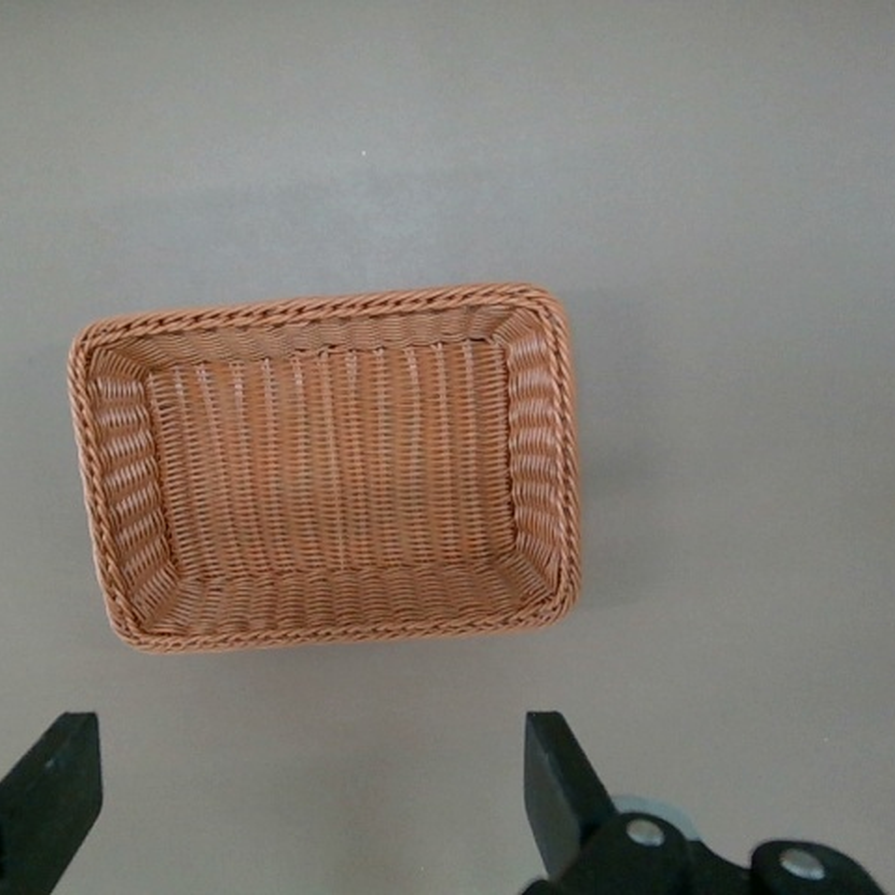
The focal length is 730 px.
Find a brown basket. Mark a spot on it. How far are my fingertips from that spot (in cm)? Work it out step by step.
Where the fingertips would meet: at (314, 728), depth: about 16.4 cm
Brown basket: at (314, 470), depth: about 55.9 cm
Ahead = object depth - fingertip depth = 55.9 - 16.4 = 39.5 cm
Right of the fingertips: about -2.5 cm
Down from the fingertips: about -5.0 cm
Straight-line distance = sqrt(ahead^2 + right^2 + down^2) = sqrt(39.5^2 + (-2.5)^2 + (-5.0)^2) = 39.9 cm
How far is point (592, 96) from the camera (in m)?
0.51
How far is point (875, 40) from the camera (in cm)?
49.7
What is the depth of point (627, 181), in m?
0.52
